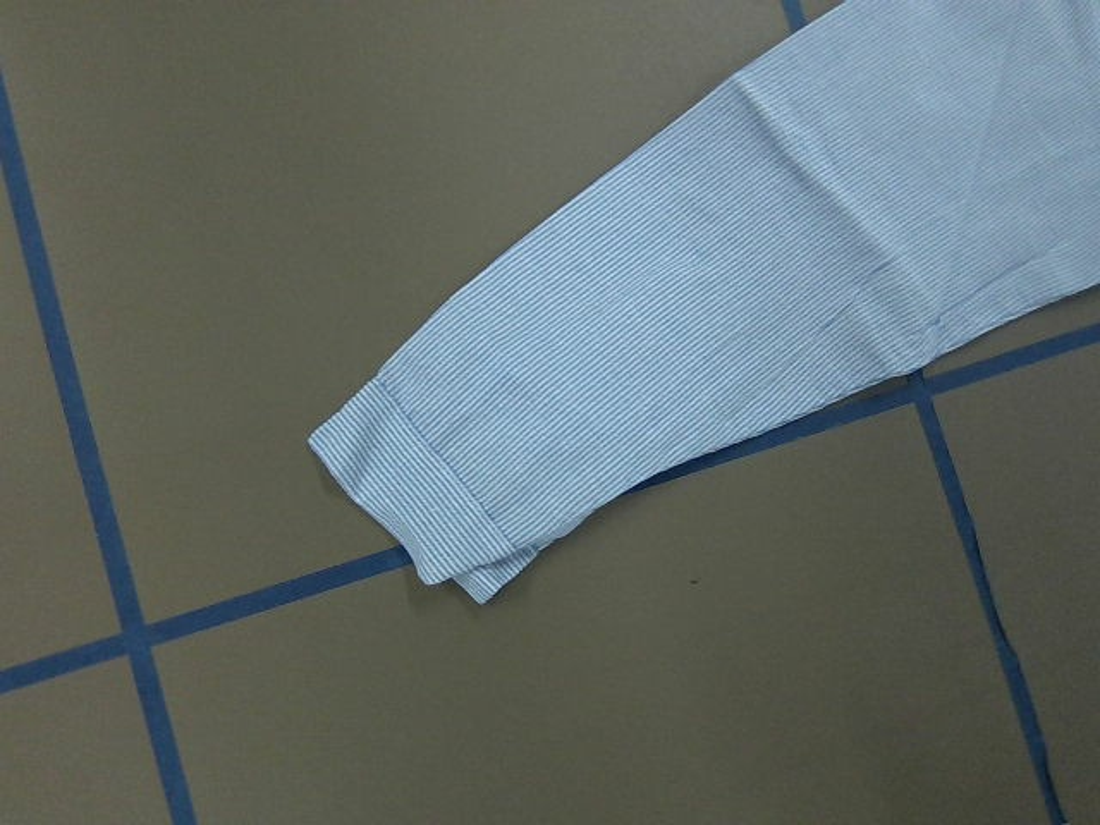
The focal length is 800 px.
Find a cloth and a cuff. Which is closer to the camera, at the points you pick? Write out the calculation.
Cloth: pixel (877, 196), depth ≈ 42.3 cm
Cuff: pixel (368, 446), depth ≈ 37.8 cm
Compare the depths: 37.8 < 42.3
Closer to the camera: cuff
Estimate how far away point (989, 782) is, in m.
0.401
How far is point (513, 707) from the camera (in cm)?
37.8
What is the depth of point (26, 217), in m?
0.374
